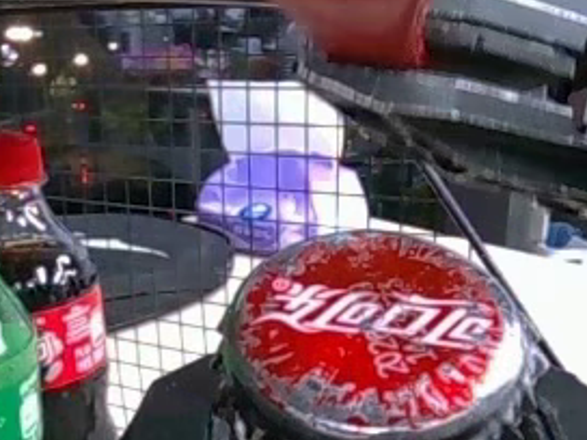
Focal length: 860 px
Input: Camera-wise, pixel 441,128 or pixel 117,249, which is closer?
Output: Pixel 441,128.
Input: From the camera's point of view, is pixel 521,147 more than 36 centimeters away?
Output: No.
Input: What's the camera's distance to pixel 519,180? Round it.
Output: 16 centimeters.
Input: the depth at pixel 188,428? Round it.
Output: 8 centimeters.
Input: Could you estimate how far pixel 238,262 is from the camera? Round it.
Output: 75 centimeters.
